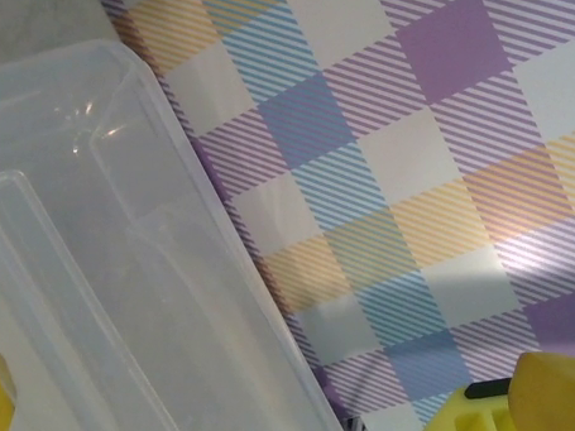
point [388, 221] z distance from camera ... 604mm
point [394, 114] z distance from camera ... 559mm
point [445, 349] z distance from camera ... 647mm
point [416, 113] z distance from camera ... 554mm
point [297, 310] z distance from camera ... 673mm
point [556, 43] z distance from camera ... 501mm
